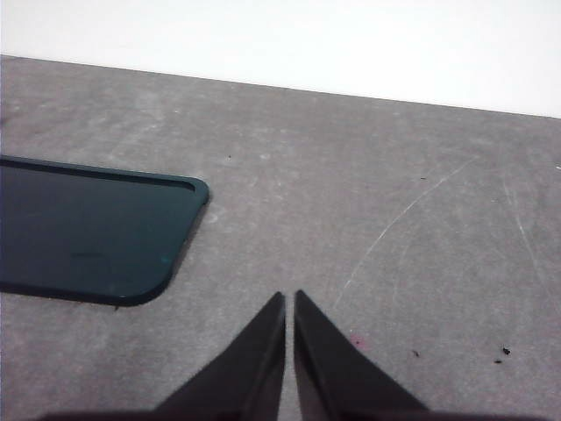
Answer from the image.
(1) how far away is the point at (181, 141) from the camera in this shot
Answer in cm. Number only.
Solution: 47.9
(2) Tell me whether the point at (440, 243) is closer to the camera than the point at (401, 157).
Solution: Yes
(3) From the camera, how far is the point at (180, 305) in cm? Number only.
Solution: 26.6
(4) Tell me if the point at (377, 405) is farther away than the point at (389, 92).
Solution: No
